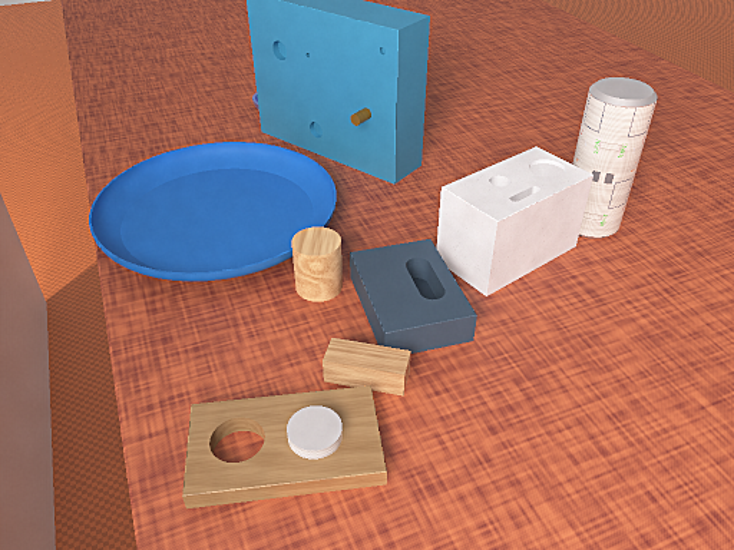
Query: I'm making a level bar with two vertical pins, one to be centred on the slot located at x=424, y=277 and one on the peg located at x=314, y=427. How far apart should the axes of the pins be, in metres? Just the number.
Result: 0.160
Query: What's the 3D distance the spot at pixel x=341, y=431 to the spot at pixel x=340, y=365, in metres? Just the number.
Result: 0.056
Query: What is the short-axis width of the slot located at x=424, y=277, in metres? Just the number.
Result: 0.020
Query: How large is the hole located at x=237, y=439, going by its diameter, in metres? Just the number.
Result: 0.034
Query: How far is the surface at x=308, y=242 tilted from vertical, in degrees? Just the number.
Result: 90
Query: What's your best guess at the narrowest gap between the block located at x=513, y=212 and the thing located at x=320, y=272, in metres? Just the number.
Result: 0.087
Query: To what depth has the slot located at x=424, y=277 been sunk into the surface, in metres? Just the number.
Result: 0.021
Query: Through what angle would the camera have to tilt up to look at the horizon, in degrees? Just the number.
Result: 39
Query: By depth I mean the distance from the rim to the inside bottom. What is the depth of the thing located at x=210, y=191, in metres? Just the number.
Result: 0.019
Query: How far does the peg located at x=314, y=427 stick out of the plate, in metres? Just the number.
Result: 0.008
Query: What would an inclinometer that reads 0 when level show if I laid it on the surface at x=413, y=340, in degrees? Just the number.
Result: 90
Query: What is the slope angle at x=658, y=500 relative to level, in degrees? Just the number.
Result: 0
